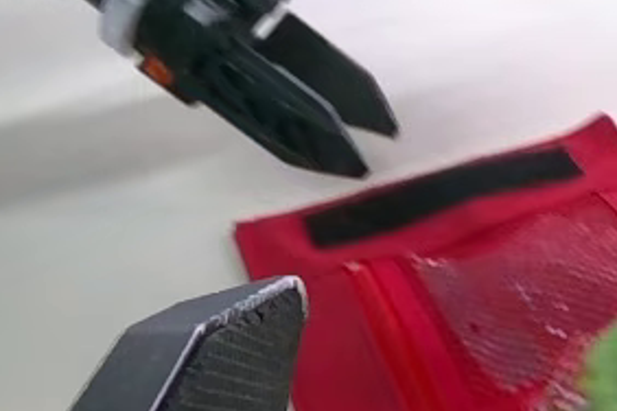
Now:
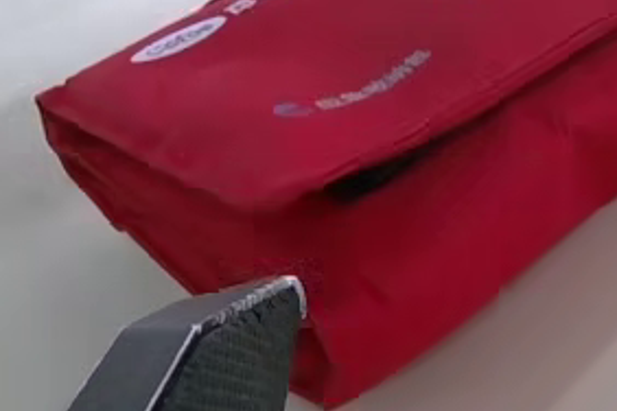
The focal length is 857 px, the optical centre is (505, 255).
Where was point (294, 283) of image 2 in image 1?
on the gripper
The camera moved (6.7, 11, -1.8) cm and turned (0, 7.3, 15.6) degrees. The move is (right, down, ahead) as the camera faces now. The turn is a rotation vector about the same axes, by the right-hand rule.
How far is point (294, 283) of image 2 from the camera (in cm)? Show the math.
Match in image 1: it moves with the camera, so can't triangulate
Estimated depth ≈ 10.2 cm
